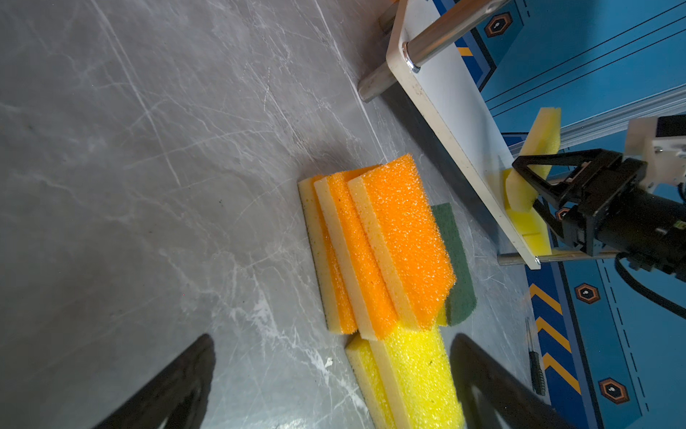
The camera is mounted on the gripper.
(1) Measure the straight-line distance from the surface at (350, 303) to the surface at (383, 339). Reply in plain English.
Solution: About 33 mm, straight-line.
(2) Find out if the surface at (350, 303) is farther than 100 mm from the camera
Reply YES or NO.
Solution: YES
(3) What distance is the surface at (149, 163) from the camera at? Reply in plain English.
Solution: That's 132 mm.
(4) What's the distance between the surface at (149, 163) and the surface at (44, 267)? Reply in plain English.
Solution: Around 61 mm, point to point.
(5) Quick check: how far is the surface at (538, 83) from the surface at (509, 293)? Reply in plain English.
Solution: 473 mm
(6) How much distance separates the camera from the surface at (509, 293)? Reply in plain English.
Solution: Close to 548 mm.
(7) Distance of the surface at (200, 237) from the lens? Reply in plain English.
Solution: About 144 mm.
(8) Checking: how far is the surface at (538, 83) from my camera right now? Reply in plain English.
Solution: Around 604 mm.
